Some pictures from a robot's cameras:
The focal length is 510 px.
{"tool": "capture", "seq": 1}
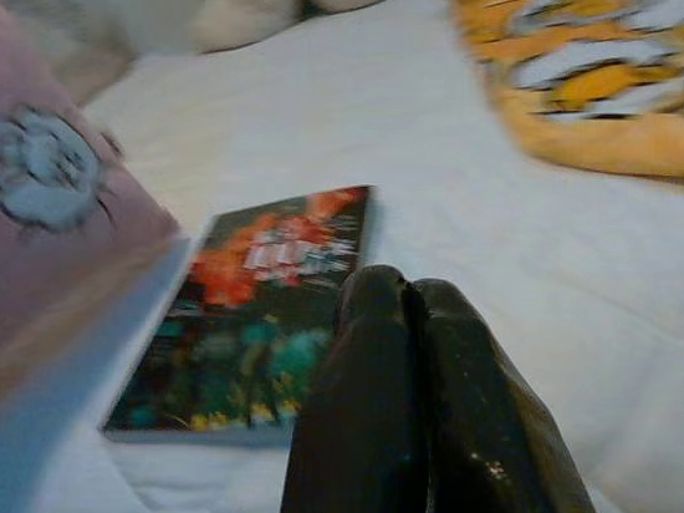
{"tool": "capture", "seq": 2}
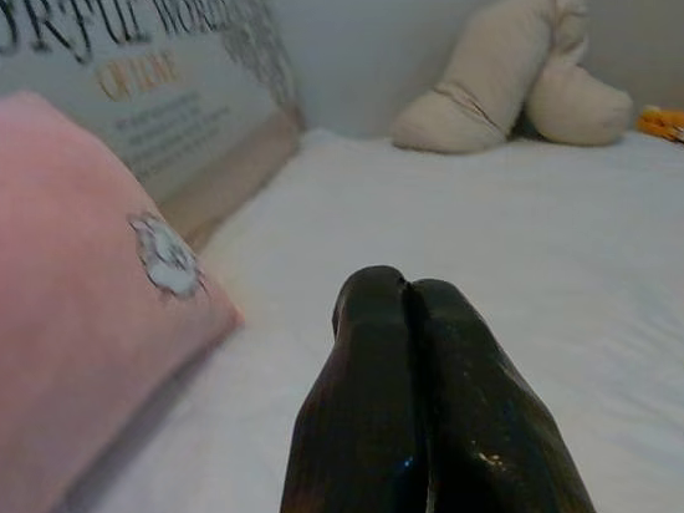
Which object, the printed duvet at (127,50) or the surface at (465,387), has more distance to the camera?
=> the printed duvet at (127,50)
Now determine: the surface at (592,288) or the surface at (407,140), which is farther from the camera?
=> the surface at (407,140)
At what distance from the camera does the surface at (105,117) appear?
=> 550 mm
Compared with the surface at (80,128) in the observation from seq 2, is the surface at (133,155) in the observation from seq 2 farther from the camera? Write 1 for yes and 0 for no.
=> 1
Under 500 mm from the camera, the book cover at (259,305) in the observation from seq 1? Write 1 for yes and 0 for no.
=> 1
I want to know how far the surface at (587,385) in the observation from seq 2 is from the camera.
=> 375 mm
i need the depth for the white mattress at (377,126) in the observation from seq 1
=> 518 mm
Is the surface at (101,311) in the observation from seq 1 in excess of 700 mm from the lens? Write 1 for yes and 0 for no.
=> 0
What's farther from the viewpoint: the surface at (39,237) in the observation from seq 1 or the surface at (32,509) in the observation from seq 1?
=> the surface at (39,237) in the observation from seq 1
